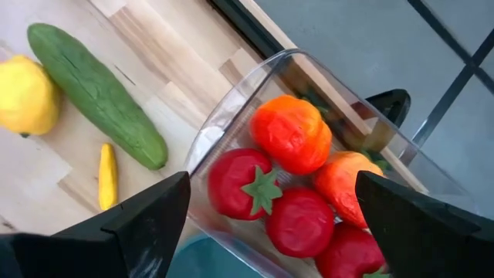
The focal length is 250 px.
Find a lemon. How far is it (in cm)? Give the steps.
Position in the image: (29, 93)
Edges: (30, 59), (30, 133)
Apparent size = 133 - 59 = 74 px
Physical size ~ 6.6 cm
Distance = focal length * physical size / apparent size = 250 * 6.6 / 74 = 22.3 cm
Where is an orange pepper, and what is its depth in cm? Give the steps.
Position in the image: (290, 132)
Edges: (264, 104), (323, 161)
Apparent size = sqrt((323 - 264)**2 + (161 - 104)**2) = 82 px
Physical size ~ 7.6 cm
Distance = focal length * physical size / apparent size = 250 * 7.6 / 82 = 23.2 cm
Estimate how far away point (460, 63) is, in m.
1.441
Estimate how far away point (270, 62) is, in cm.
19.4
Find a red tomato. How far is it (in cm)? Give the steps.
Position in the image: (299, 223)
Edges: (288, 255), (313, 191)
Apparent size = sqrt((313 - 288)**2 + (255 - 191)**2) = 69 px
Physical size ~ 6.3 cm
Distance = focal length * physical size / apparent size = 250 * 6.3 / 69 = 22.8 cm
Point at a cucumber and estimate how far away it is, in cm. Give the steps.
Position in the image: (95, 91)
Edges: (30, 26), (166, 162)
Apparent size = sqrt((166 - 30)**2 + (162 - 26)**2) = 192 px
Physical size ~ 16.5 cm
Distance = focal length * physical size / apparent size = 250 * 16.5 / 192 = 21.5 cm
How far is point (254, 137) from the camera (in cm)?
24.5
